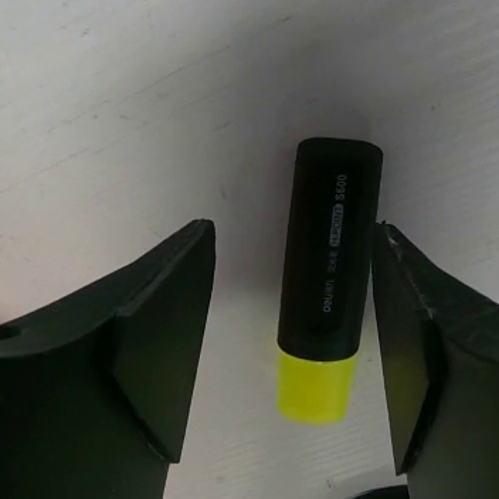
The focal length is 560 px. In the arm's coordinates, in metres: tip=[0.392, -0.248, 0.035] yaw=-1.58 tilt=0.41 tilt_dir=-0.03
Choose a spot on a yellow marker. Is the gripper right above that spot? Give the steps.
Yellow marker: pixel (329, 279)
Where the gripper would land: (292, 210)
Error right in the picture ~ 0.010 m
Error up in the picture ~ -0.022 m
Picture right, in the arm's axes = (cos(yaw), sin(yaw)) = (cos(-1.58), sin(-1.58)) = (-0.009, -1.000)
Picture up, in the arm's axes = (-sin(yaw), cos(yaw)) = (1.000, -0.009)
Move = error right * picture right + error up * picture up = 0.010 * (-0.009, -1.000) + (-0.022) * (1.000, -0.009) = (-0.022, -0.010) m
Goal = tip + move = (0.392, -0.248) + (-0.022, -0.010) = (0.370, -0.258) m
Distance to move = sqrt((-0.022)**2 + (-0.010)**2) = 0.024 m
Lined up (within 0.02 m)? 0.024 >= 0.02, so no
